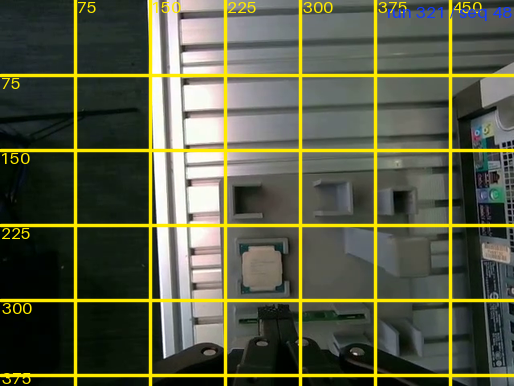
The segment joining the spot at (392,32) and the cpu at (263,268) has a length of 0.319 meters.
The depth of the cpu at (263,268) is 0.348 meters.
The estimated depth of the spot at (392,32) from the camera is 0.381 meters.
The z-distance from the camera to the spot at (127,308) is 1.191 meters.
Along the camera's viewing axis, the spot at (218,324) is 0.366 meters out.
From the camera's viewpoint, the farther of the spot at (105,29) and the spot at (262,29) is the spot at (105,29).
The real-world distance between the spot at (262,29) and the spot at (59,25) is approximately 1.247 meters.
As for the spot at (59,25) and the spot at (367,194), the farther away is the spot at (59,25).
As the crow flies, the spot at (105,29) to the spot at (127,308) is 1.080 meters.
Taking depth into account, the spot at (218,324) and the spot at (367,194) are 0.228 meters apart.
